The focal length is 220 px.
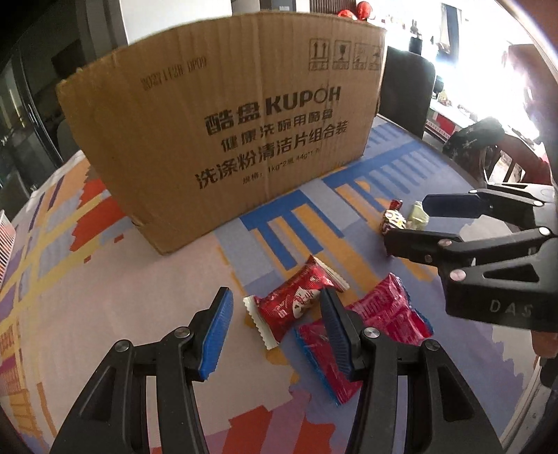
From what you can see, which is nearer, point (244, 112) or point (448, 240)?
point (448, 240)

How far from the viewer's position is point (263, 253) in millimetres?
160

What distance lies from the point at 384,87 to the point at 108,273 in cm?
77.3

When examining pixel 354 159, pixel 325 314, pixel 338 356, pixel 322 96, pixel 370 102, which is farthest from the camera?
pixel 354 159

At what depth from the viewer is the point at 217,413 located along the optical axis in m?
0.10

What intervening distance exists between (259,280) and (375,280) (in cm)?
8.4

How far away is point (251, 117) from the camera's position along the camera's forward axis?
114 mm

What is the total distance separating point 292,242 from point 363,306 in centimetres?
7.2

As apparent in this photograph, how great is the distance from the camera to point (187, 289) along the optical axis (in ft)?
0.48

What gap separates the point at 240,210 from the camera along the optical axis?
0.17 meters

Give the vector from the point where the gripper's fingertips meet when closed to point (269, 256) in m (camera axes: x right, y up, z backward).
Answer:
(-0.005, 0.021, -0.028)

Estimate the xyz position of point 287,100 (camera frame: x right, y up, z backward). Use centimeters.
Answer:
(0.7, 8.7, -11.6)

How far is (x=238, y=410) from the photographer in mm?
99

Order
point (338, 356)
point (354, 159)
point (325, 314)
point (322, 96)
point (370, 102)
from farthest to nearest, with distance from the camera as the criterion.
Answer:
point (354, 159) → point (370, 102) → point (322, 96) → point (325, 314) → point (338, 356)

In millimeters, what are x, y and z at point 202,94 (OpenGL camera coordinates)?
(-37, 72, -86)

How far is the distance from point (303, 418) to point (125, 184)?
171mm

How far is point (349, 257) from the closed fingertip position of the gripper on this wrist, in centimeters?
6.3

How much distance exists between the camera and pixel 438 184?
19.6 cm

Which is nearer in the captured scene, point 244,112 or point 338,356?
point 338,356

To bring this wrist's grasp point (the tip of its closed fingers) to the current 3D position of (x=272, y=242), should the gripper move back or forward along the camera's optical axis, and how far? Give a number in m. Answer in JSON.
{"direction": "forward", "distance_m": 0.035}

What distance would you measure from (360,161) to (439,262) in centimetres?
16.5

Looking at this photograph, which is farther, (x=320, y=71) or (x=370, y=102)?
(x=370, y=102)

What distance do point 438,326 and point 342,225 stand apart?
0.377ft

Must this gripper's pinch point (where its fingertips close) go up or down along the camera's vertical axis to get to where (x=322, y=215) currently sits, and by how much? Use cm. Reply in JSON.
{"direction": "up", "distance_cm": 5.3}

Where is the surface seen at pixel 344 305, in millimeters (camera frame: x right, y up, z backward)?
(46, -45, -134)

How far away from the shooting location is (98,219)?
0.20 metres

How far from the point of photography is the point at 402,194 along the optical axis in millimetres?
188
